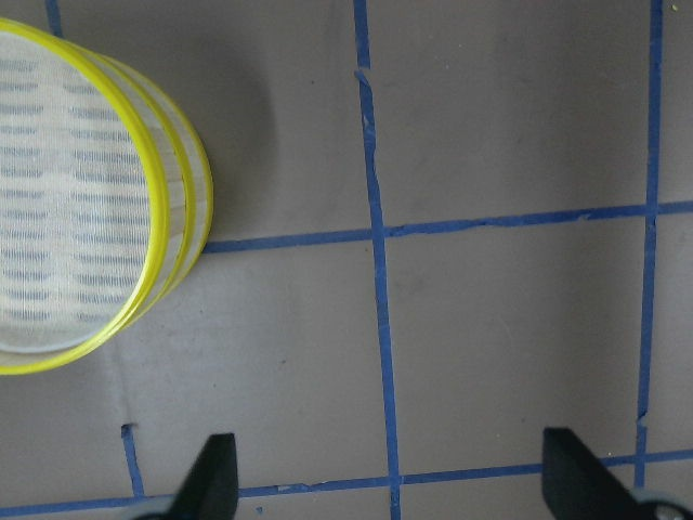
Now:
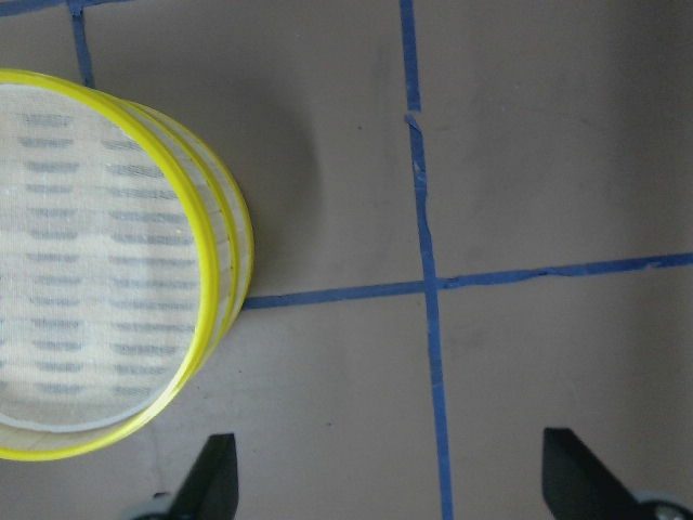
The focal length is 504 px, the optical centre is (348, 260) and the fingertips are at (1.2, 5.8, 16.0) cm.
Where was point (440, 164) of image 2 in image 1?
[387, 118]
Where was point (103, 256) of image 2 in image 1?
[66, 193]
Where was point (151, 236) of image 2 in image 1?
[109, 175]
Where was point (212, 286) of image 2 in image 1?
[162, 220]
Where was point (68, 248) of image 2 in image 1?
[34, 185]
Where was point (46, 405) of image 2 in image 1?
[16, 330]
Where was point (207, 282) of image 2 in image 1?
[157, 216]
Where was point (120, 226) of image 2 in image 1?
[82, 166]
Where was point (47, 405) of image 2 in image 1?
[17, 330]
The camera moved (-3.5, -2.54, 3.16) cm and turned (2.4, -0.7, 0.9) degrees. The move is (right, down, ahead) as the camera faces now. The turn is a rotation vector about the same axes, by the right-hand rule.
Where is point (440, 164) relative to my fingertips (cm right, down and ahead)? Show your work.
Same point in image 1: (387, 118)
Lens distortion: small
With the camera's turn undone = (387, 118) rotated by (-2.4, 0.7, -0.9) degrees = (391, 140)
Shift in x = 391 - 440 = -49 px
Pixels from centre = 391 - 348 = 43 px
Depth = (focal length * move right - pixels from centre * move ahead) / shift = (504 * (-3.5) - 43 * 3.16) / (-49) = (-1764 - 135.88) / (-49) = -1899.88 / (-49) = 38.8 cm
Right of the camera = (x - centre x) * depth / focal length = (440 - 348) * 38.8 / 504 = 7.1 cm
Down from the camera = (y - centre y) * depth / focal length = (164 - 260) * 38.8 / 504 = -7.4 cm
Offset = (right, down, depth) - fingertips = (7.1, -7.4, 38.8) - (1.2, 5.8, 16.0) = (5.9, -13.2, 22.8) cm
Would the fingertips close on that exact spot? no
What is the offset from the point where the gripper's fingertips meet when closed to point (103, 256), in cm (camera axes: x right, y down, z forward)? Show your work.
Same point in image 1: (66, 193)
Lens distortion: small
With the camera's turn undone = (66, 193) rotated by (-2.4, 0.7, -0.9) degrees = (74, 219)
Shift in y = 219 - 256 = -37 px
Pixels from centre = 219 - 260 = -41 px
Depth = (focal length * move down - pixels from centre * move ahead) / shift = (504 * (-2.54) - (-41) * 3.16) / (-37) = (-1280.16 - (-129.56)) / (-37) = -1150.6 / (-37) = 31.1 cm
Right of the camera = (x - centre x) * depth / focal length = (103 - 348) * 31.1 / 504 = -15.1 cm
Down from the camera = (y - centre y) * depth / focal length = (256 - 260) * 31.1 / 504 = -0.2 cm
Offset = (right, down, depth) - fingertips = (-15.1, -0.2, 31.1) - (1.2, 5.8, 16.0) = (-16.3, -6.0, 15.1) cm
Would the fingertips close on that exact spot? no
